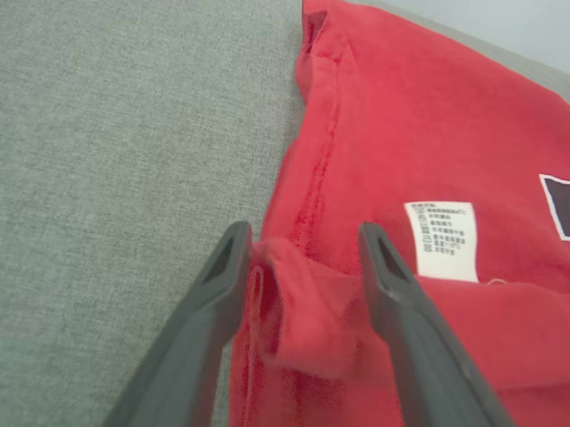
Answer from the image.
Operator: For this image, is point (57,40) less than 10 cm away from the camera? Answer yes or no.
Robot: no
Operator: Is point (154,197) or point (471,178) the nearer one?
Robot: point (154,197)
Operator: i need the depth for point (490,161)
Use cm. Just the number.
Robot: 18.8
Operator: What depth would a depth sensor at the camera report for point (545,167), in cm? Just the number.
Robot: 19.8
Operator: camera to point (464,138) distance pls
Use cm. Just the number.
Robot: 19.2
